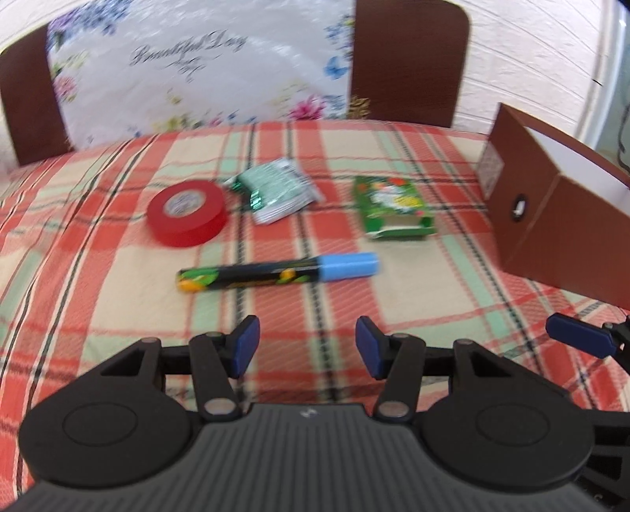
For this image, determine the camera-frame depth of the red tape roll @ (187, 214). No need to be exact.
Depth: 22 centimeters.
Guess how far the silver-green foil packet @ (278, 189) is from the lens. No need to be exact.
Looks like 23 centimeters.
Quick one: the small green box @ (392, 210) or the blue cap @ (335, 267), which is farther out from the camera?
The small green box is deeper.
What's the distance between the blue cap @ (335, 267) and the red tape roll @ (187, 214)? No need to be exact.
~12 centimeters
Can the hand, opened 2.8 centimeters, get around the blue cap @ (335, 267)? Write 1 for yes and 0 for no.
1
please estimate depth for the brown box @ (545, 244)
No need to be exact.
Depth: 18 centimeters.
